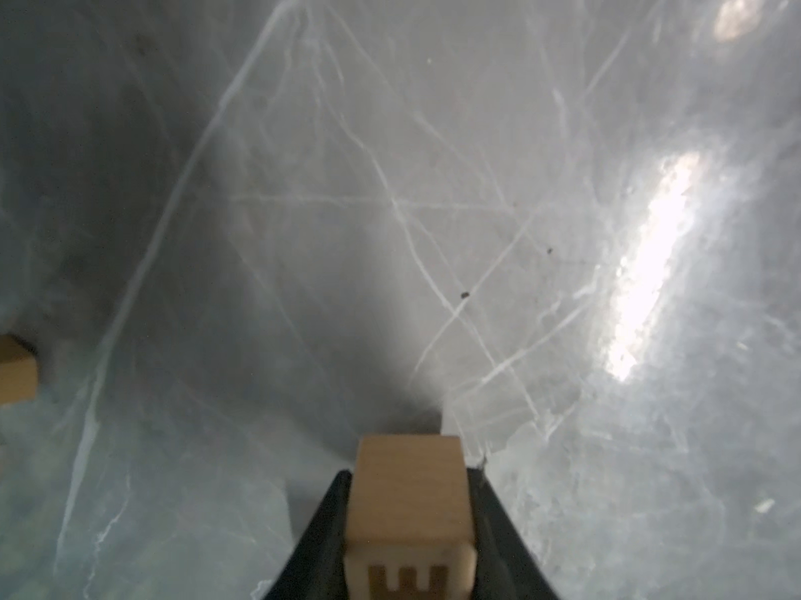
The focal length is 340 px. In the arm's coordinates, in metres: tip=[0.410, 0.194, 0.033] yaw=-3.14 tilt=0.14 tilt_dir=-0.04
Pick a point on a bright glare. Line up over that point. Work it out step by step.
Bright glare: pixel (643, 273)
Spot straight below the gripper: (412, 426)
Offset right in the picture ~ 0.056 m
Offset up in the picture ~ 0.054 m
Picture right, in the arm's axes = (cos(yaw), sin(yaw)) = (cos(-3.14), sin(-3.14)) = (-1.000, -0.002)
Picture up, in the arm's axes = (-sin(yaw), cos(yaw)) = (0.002, -1.000)
Move = offset right * picture right + offset up * picture up = 0.056 * (-1.000, -0.002) + 0.054 * (0.002, -1.000) = (-0.056, -0.054) m
Goal = tip + move = (0.410, 0.194) + (-0.056, -0.054) = (0.354, 0.140) m
Distance to move = sqrt((-0.056)**2 + (-0.054)**2) = 0.078 m
Already lined up (within 0.02 m)? 0.078 >= 0.02, so no
